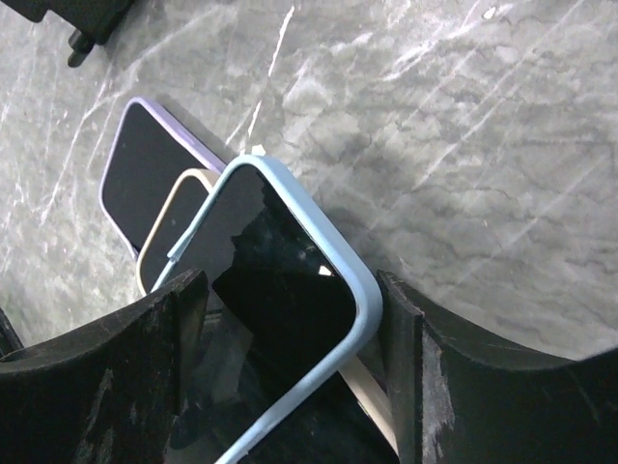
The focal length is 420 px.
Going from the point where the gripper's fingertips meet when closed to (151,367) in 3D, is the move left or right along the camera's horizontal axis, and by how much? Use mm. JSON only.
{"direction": "left", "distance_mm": 31}

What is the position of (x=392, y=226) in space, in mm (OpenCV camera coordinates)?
(30, -2, 152)

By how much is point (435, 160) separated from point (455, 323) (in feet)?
0.217

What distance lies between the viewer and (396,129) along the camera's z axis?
150mm

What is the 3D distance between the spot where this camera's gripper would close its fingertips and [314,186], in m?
0.044

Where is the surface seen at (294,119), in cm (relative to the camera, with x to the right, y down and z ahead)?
(-0.6, -4.8, 17.8)

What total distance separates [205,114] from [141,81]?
0.065 m

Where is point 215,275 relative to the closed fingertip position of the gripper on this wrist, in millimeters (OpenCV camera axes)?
(-27, -2, 2)

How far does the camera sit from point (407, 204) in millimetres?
148

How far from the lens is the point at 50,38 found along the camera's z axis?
0.325 meters

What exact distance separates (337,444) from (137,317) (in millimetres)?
80

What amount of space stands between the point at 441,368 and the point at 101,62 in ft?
0.956

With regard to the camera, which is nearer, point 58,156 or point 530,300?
point 530,300

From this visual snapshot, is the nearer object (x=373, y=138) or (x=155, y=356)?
(x=155, y=356)

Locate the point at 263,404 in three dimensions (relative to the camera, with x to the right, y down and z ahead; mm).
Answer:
(-15, 56, 137)

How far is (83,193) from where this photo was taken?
0.293 meters

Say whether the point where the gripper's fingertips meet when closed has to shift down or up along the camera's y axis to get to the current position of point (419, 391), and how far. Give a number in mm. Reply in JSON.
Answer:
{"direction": "down", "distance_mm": 18}

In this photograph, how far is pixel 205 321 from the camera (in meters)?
0.156

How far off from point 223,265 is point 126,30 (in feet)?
0.637

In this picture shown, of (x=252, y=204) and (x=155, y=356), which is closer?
(x=155, y=356)

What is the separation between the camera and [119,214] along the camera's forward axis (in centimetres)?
24.0

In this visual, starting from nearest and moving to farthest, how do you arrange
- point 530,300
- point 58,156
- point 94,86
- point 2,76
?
point 530,300
point 94,86
point 58,156
point 2,76

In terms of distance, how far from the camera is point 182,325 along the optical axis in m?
0.124

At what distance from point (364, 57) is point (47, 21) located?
0.994 feet

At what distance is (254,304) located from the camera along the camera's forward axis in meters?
0.140

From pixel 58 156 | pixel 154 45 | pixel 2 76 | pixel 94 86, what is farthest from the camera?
pixel 2 76

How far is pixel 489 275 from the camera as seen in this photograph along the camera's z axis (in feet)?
0.433
